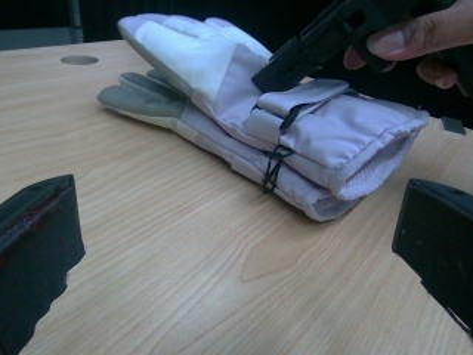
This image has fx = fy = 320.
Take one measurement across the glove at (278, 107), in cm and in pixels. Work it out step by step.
True span ~ 23.8 cm
Edges: (125, 37), (399, 162)
Span in the image = sqrt((399 - 125)**2 + (162 - 37)**2) = 301 px
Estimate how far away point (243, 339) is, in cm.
13.5
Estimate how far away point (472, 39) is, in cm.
17.0
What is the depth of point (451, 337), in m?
0.146
